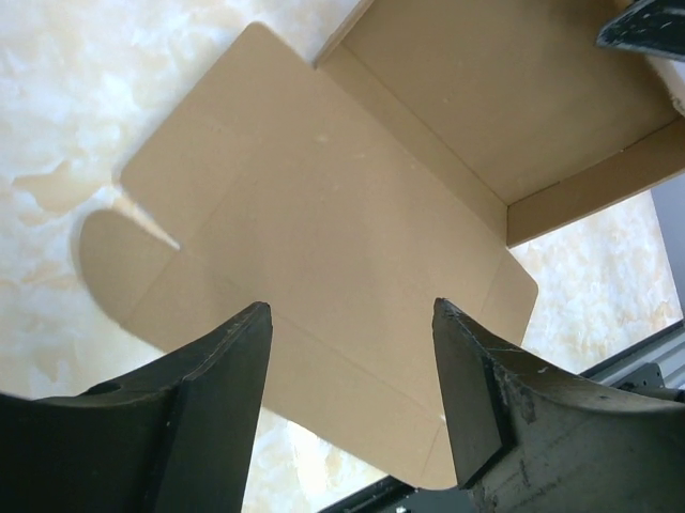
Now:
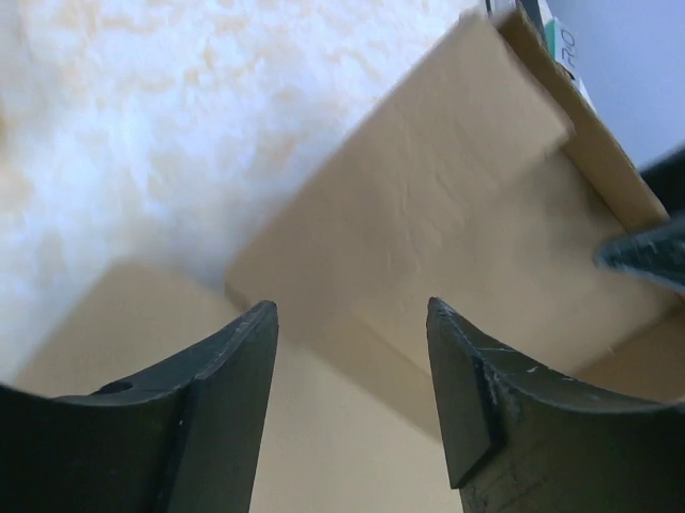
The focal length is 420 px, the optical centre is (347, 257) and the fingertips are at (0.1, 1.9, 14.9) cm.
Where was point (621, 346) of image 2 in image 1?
[628, 146]
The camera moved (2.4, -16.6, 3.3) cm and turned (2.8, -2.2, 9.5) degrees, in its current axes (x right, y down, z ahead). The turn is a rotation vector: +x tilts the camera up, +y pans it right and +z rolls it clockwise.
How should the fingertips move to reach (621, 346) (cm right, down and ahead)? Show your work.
Match in image 1: (628, 146)
Lens distortion: small
Corrected for the turn = (628, 146) rotated by (-2.8, 2.2, -9.5) degrees = (627, 119)
Shift in y = 119 - 346 = -227 px
Pixels from centre = 119 - 257 = -138 px
Depth = (focal length * move down - pixels from centre * move ahead) / shift = (420 * (-16.6) - (-138) * 3.3) / (-227) = (-6972 - (-455.4)) / (-227) = -6516.6 / (-227) = 28.7 cm
Right of the camera ≈ 19.0 cm
Down from the camera ≈ 6.2 cm
From the fingertips = (right, down, depth) - fingertips = (19.0, 6.2, 28.7) - (0.1, 1.9, 14.9) = (18.9, 4.3, 13.8) cm
Between the fingers? no
